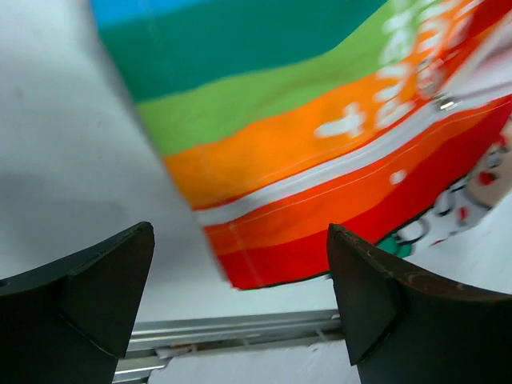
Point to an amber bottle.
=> There isn't an amber bottle in this view.
